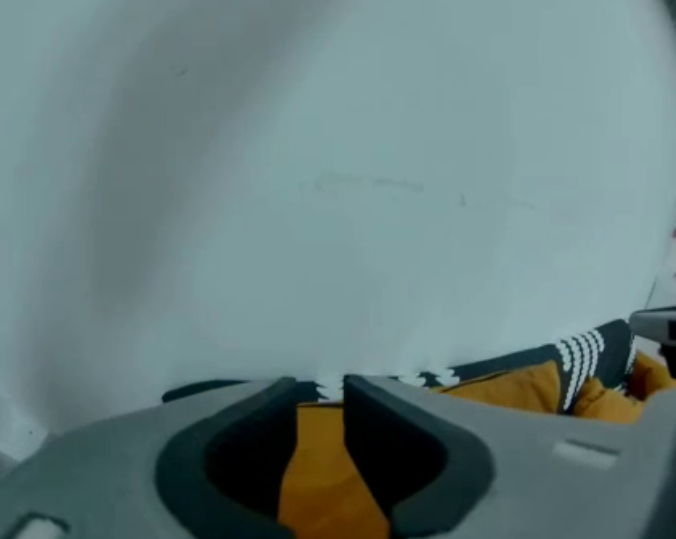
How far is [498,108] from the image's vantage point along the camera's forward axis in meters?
0.26

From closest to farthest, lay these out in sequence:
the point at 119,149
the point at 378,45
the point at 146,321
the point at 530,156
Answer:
1. the point at 119,149
2. the point at 378,45
3. the point at 146,321
4. the point at 530,156

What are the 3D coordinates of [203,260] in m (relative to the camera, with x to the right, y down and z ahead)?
(-0.149, -0.009, 0.245)

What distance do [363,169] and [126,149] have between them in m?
0.26

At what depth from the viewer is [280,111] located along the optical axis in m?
0.21

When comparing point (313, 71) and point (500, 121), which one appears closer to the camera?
point (313, 71)

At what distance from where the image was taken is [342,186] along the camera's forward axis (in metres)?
0.26

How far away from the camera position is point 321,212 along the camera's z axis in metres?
0.26

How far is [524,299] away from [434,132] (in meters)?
0.36

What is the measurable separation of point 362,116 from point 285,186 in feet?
0.37

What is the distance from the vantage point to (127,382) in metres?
0.27

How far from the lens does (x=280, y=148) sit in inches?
8.86

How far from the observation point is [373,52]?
0.21 metres

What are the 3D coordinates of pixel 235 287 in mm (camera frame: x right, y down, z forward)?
(-118, 22, 265)

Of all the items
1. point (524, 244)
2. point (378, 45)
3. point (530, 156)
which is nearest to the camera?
point (378, 45)

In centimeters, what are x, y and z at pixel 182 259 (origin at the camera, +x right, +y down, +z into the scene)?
(-17.2, -1.1, 23.8)

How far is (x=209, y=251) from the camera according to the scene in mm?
243

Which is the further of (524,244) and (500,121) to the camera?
(524,244)

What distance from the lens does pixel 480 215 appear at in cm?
31.4

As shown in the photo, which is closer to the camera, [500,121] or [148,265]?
[148,265]

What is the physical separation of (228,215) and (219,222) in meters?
0.01

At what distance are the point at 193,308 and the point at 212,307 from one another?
0.080ft

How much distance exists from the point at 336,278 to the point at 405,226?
106 millimetres
